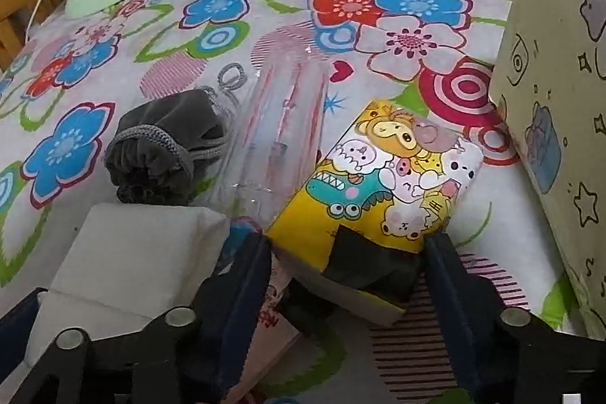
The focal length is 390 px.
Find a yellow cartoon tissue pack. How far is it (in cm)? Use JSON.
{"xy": [389, 184], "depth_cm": 12.7}
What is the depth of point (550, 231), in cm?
13.5
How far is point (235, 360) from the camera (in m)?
0.074
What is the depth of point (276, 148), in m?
0.164
